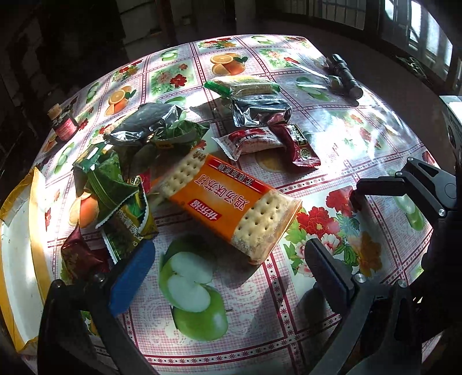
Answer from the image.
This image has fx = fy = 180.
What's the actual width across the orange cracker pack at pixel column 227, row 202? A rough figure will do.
5 cm

